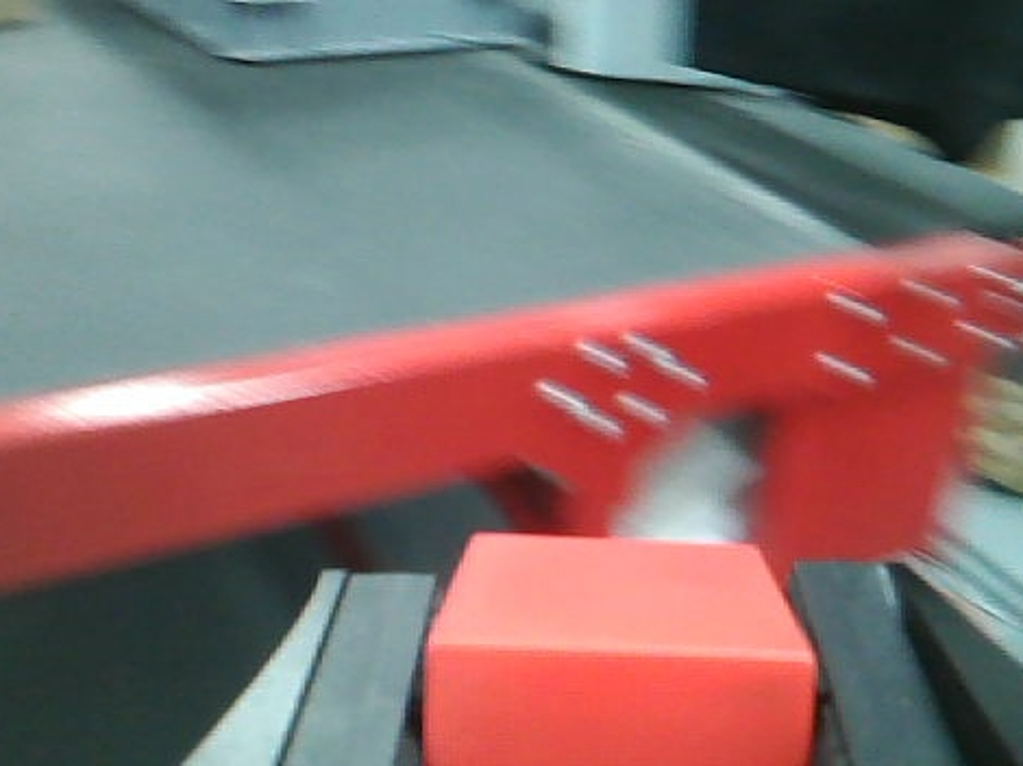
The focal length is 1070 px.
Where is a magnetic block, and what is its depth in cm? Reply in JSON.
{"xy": [623, 686], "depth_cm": 9.0}
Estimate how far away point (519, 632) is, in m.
0.092
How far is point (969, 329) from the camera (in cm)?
96.2
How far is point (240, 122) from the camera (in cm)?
103.9
